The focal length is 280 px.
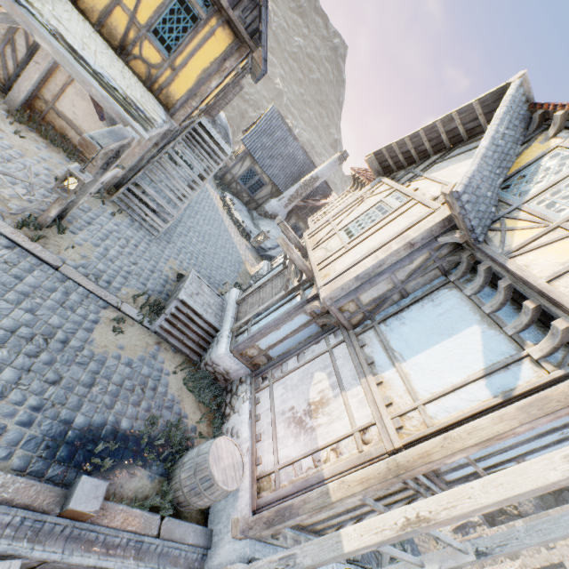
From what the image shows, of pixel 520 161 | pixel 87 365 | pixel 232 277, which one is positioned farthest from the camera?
pixel 232 277

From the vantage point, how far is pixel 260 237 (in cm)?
819

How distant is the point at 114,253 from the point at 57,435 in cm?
465

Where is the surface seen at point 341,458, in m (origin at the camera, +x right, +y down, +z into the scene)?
(0.99, 3.00, 4.91)

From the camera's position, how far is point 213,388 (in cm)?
754

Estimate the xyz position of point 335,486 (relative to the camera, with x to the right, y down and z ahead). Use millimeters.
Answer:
(811, 3210, 4516)

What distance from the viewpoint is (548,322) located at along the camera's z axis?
4258mm

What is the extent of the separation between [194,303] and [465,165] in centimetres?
764

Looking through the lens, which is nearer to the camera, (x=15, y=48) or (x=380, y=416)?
(x=380, y=416)

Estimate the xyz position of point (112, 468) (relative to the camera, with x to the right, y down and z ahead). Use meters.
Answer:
(-2.87, 3.08, 4.75)

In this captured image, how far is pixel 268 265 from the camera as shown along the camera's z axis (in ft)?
48.3

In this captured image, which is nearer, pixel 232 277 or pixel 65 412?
pixel 65 412

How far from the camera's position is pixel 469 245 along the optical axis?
5.40 metres

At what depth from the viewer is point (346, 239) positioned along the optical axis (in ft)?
24.3

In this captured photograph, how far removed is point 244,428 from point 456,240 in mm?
5990

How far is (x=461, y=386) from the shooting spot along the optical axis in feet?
14.6

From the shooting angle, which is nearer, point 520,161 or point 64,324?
point 64,324

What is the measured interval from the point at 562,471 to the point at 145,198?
11.2 meters

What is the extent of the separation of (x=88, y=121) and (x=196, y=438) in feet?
30.0

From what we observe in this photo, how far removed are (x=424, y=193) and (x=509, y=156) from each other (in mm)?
1677

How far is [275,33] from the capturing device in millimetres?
75312

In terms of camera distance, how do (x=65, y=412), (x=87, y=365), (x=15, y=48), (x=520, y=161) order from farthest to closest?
(x=15, y=48)
(x=520, y=161)
(x=87, y=365)
(x=65, y=412)

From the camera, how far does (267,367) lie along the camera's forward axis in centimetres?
765
